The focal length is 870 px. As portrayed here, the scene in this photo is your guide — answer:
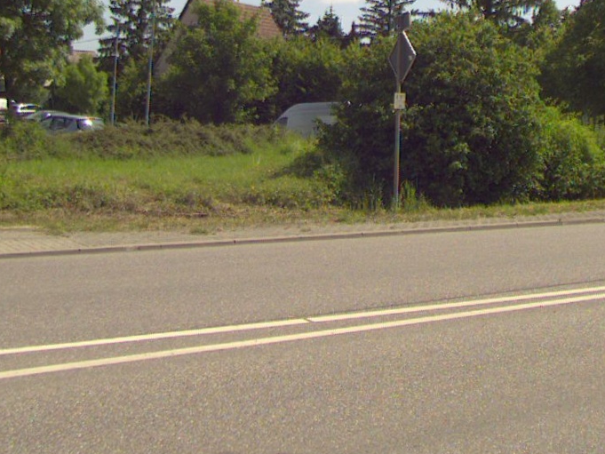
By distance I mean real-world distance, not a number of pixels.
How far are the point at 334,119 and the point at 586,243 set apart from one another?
1071 cm

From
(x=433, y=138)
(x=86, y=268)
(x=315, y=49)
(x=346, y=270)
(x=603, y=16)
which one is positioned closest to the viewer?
(x=86, y=268)

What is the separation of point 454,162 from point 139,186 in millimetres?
7125

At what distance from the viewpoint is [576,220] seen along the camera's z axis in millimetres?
13776

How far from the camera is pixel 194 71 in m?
38.5

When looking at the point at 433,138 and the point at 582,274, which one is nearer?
the point at 582,274

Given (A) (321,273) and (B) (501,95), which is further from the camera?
(B) (501,95)

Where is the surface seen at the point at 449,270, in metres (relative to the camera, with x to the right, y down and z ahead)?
(1.47, 0.41, 9.04)

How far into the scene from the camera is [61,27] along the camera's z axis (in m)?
25.3

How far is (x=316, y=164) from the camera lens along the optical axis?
20331mm

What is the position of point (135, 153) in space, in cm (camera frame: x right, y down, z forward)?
(-512, -217, 2642)

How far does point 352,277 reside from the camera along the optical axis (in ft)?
28.5

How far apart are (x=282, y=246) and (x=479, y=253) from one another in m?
2.23

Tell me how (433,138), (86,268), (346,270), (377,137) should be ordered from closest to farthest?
(86,268)
(346,270)
(433,138)
(377,137)

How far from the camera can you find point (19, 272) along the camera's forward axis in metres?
8.10

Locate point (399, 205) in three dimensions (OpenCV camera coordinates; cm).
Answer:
(157, -35, 1457)

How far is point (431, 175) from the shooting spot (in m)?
20.3

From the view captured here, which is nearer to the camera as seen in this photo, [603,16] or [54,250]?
[54,250]

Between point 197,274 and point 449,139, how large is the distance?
12098mm

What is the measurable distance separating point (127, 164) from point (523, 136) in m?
9.54

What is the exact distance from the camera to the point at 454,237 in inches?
452

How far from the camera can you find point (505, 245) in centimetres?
1078

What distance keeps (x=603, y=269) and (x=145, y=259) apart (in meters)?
4.74
